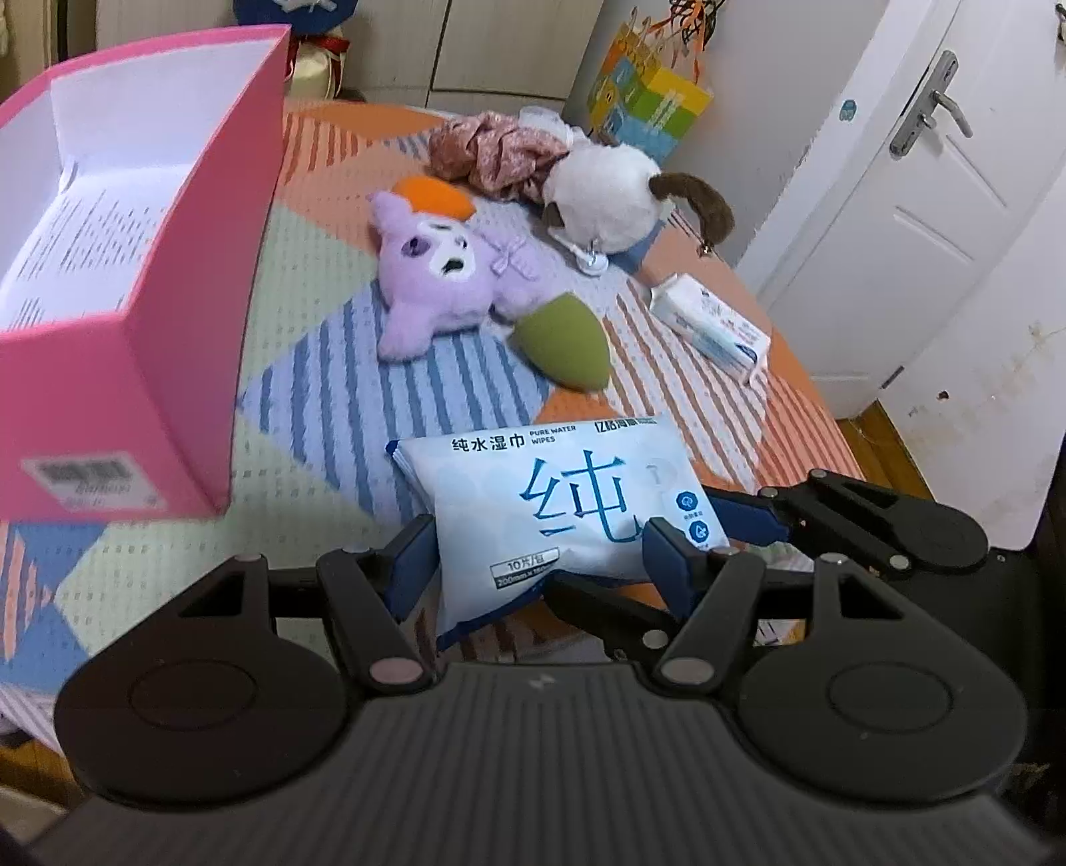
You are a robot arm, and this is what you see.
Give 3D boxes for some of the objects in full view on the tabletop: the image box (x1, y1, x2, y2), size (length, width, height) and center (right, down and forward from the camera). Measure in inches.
1. green plush toy: [511, 293, 612, 392], [2.1, 1.2, 1.1], [0.6, -1.7, 9.8] in

